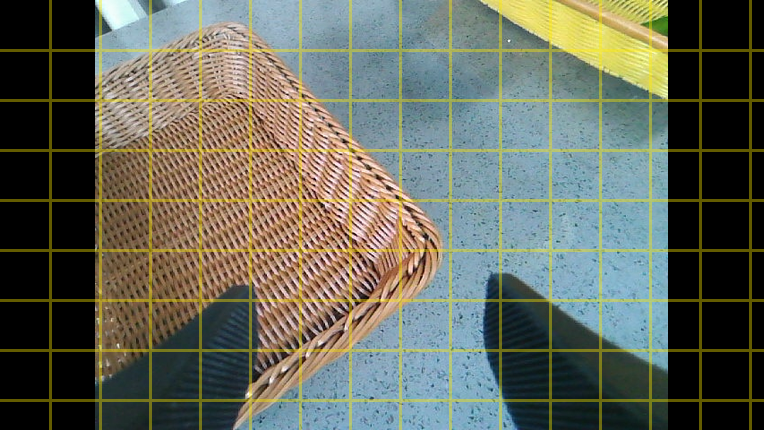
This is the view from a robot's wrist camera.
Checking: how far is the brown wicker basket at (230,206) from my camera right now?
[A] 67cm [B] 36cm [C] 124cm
[B] 36cm
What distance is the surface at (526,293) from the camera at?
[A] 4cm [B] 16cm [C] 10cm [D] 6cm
[C] 10cm
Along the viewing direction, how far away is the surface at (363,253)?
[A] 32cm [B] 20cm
[A] 32cm
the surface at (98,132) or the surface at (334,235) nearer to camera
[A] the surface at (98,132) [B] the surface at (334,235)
[B] the surface at (334,235)
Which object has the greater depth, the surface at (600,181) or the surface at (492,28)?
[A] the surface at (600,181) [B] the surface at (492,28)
[B] the surface at (492,28)
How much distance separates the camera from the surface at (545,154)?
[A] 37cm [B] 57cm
[A] 37cm
